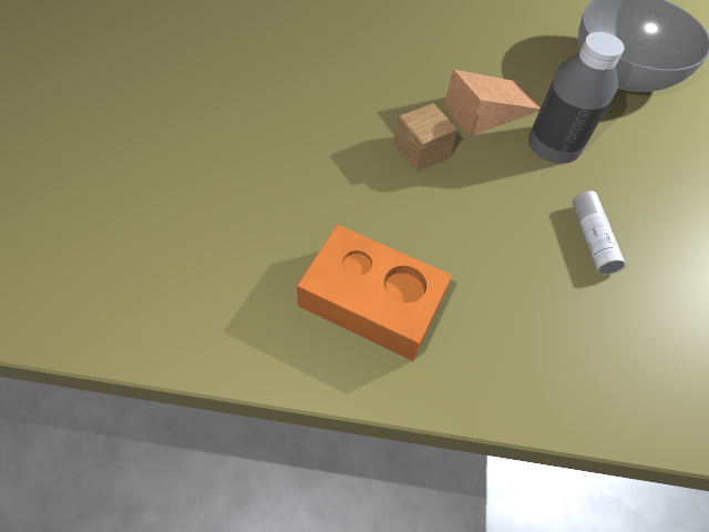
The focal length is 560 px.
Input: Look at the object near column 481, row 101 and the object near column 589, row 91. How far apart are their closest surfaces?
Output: around 1.6 centimetres
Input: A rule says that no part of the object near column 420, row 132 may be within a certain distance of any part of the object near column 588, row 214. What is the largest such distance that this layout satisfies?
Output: around 11.3 centimetres
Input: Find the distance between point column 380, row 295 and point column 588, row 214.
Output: around 19.7 centimetres
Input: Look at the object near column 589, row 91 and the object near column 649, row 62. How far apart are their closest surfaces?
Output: around 5.4 centimetres
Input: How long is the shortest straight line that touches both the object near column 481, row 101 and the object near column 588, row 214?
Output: around 10.8 centimetres
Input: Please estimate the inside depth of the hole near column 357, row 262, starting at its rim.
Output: around 0.4 centimetres
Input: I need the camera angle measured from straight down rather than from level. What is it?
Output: around 33°
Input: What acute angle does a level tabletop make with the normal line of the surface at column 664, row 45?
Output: around 41°
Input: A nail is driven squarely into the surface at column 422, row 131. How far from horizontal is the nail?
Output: around 89°
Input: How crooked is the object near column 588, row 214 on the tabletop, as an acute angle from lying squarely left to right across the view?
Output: around 85°
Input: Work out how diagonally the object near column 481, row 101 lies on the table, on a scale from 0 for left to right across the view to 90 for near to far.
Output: around 27°
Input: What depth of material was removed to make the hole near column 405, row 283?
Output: around 1.0 centimetres
